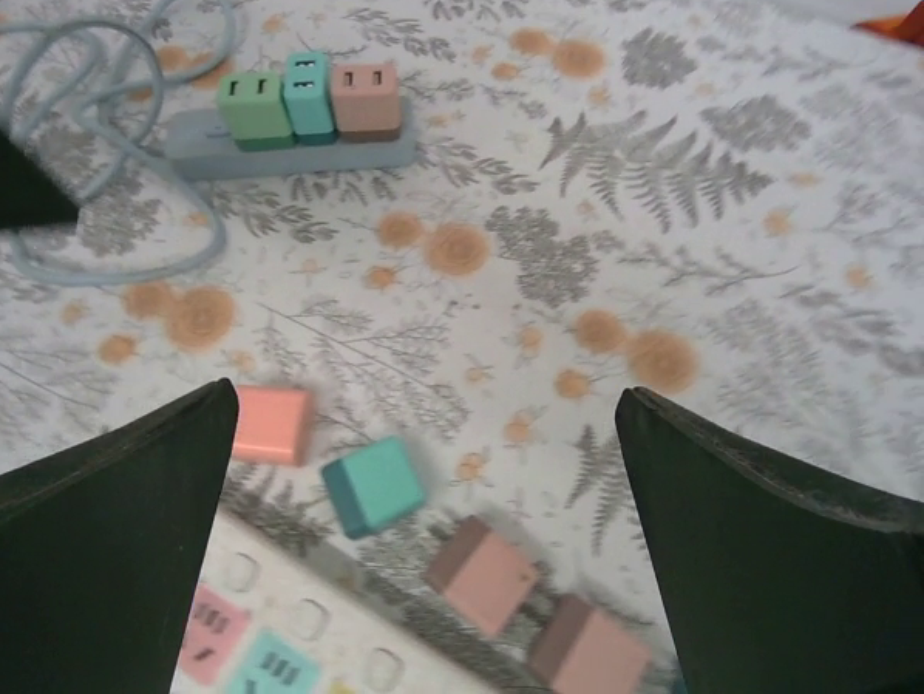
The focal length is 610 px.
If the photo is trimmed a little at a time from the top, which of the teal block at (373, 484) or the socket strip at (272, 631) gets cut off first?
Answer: the teal block
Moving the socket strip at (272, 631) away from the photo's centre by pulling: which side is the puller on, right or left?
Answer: left
